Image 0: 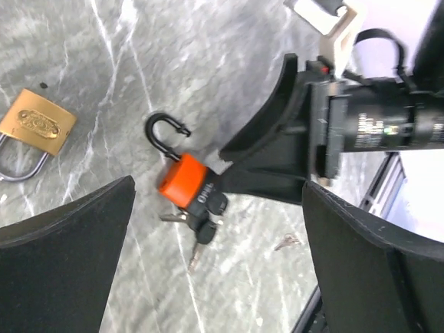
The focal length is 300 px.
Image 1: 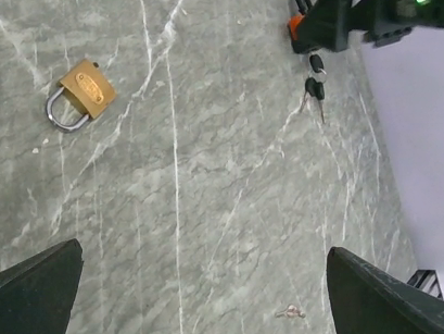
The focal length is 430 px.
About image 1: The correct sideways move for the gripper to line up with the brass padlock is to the left.
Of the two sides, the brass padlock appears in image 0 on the left.
